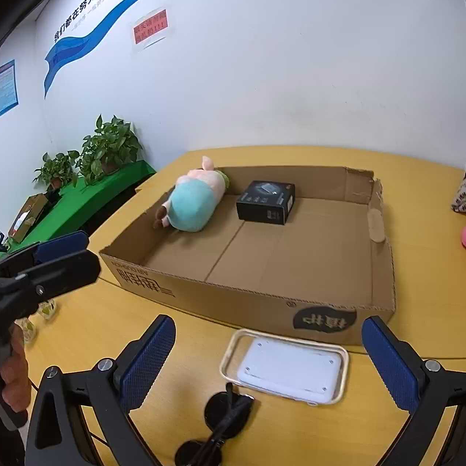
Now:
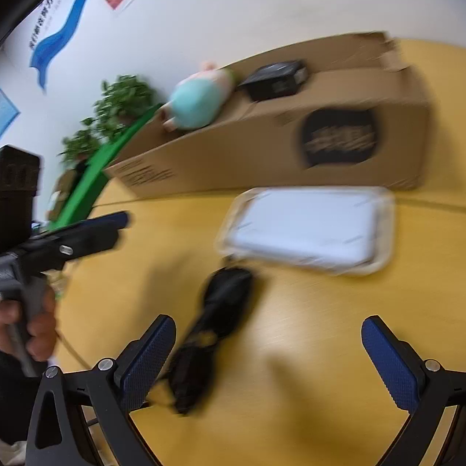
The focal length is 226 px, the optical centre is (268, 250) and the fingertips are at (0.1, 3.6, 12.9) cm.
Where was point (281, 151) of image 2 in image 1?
[279, 317]
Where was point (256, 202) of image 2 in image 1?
[252, 348]
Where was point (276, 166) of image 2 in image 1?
[271, 322]
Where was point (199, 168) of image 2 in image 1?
[204, 303]
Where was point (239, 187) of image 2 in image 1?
[233, 324]
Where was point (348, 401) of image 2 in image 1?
out of view
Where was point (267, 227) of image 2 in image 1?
[263, 372]
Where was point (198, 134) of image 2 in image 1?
[208, 284]
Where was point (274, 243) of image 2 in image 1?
[270, 386]
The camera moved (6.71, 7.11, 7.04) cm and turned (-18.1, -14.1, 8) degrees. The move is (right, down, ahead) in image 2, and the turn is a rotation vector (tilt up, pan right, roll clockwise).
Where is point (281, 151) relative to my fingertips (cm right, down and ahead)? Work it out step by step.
In image 1: (279, 317)
Lens distortion: too large to triangulate
Estimated depth ≈ 17.1 cm
Right of the camera ≈ 1.0 cm
Down from the camera ≈ -8.1 cm
From the fingertips = (right, down, depth) - fingertips = (1.0, -8.1, 17.1) - (0.1, 3.6, 12.9) = (0.9, -11.7, 4.2) cm
Between the fingers? no
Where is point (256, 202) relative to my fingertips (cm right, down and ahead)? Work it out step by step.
In image 1: (252, 348)
Lens distortion: too large to triangulate
Estimated depth ≈ 19.3 cm
Right of the camera = (x - centre x) * depth / focal length = (256 - 268) * 19.3 / 226 = -1.0 cm
Down from the camera = (y - centre y) * depth / focal length = (202 - 250) * 19.3 / 226 = -4.1 cm
From the fingertips = (right, down, depth) - fingertips = (-1.0, -4.1, 19.3) - (0.1, 3.6, 12.9) = (-1.1, -7.7, 6.4) cm
Between the fingers? no
